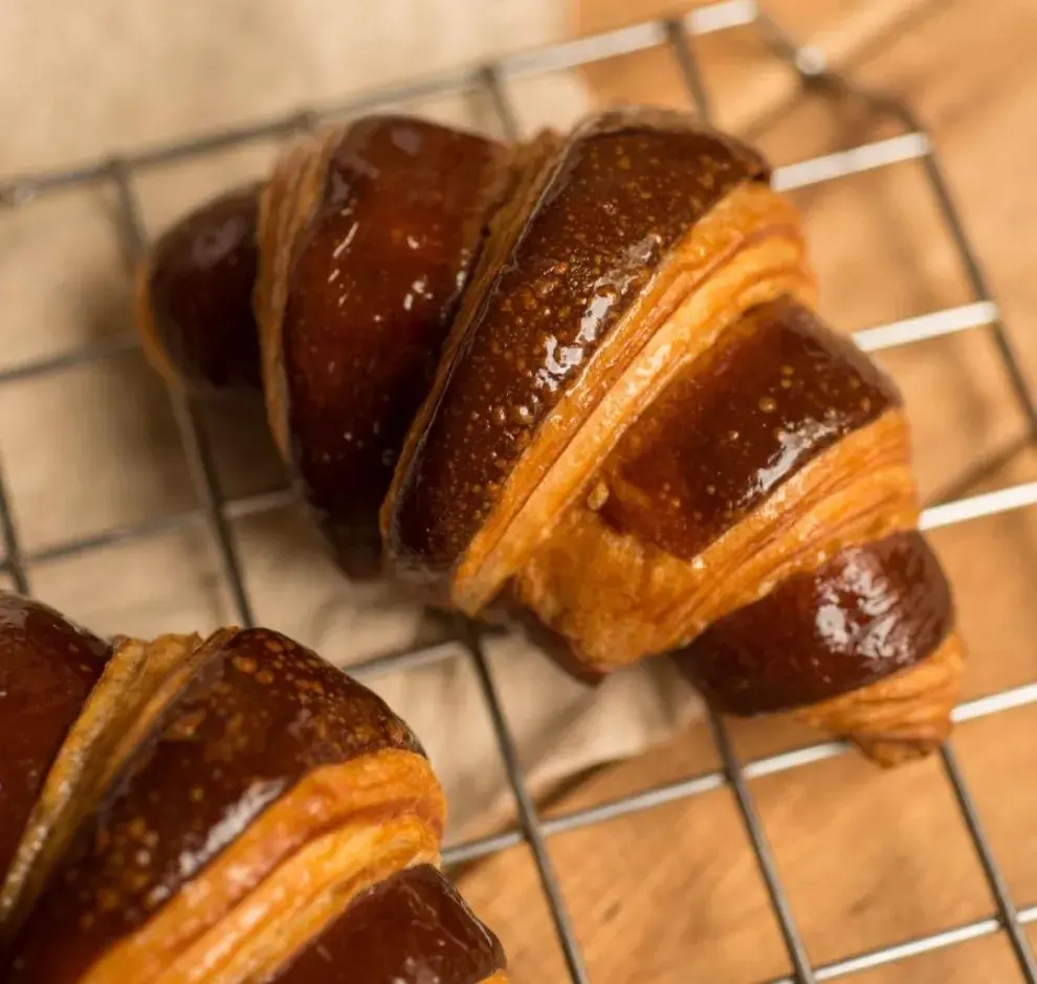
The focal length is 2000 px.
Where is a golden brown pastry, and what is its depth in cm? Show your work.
Position in the image: (602, 414)
Edges: (278, 168), (958, 675)
Apparent span = √((958 - 278)² + (675 - 168)²) = 848 px
Real span ≈ 11.6 cm
Distance from the camera = focal length × real span / apparent span = 2000 × 11.6 / 848 = 27.4 cm
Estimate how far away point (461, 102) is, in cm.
34.8
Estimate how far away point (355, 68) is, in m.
0.348
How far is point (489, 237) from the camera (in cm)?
27.7
